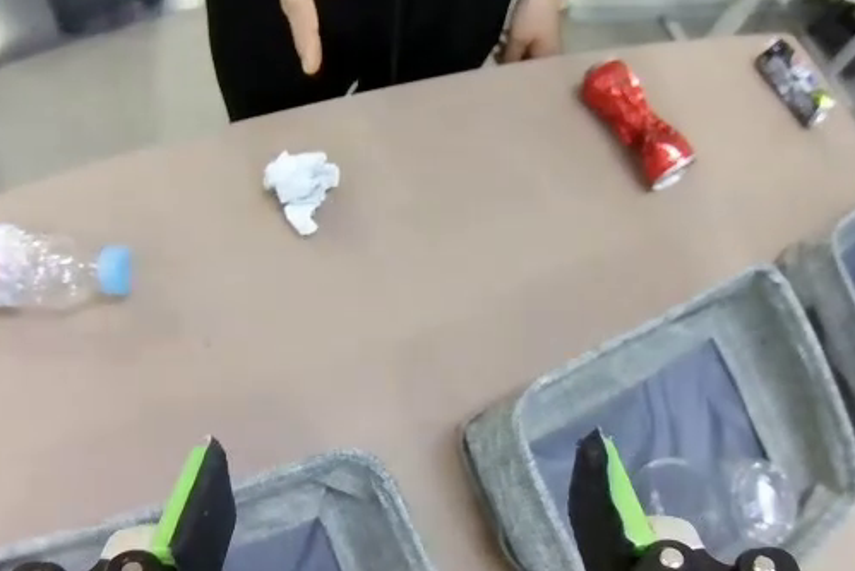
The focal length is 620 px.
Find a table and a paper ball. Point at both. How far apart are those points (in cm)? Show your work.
Table: pixel (410, 285), depth ≈ 45.5 cm
Paper ball: pixel (302, 187), depth ≈ 43.7 cm
Gap in the image plane ≈ 10.4 cm
Depth gap = 45.5 − 43.7 = 1.8 cm
Total distance = √(gap in the image plane² + depth gap²) = √(10.4² + 1.8²) = 10.6 cm
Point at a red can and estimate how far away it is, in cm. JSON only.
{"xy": [636, 124], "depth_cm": 51.4}
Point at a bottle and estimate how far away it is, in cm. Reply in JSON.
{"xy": [17, 266], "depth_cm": 36.6}
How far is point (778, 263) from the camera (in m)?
0.519
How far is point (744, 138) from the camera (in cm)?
58.9
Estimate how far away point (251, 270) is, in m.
0.440
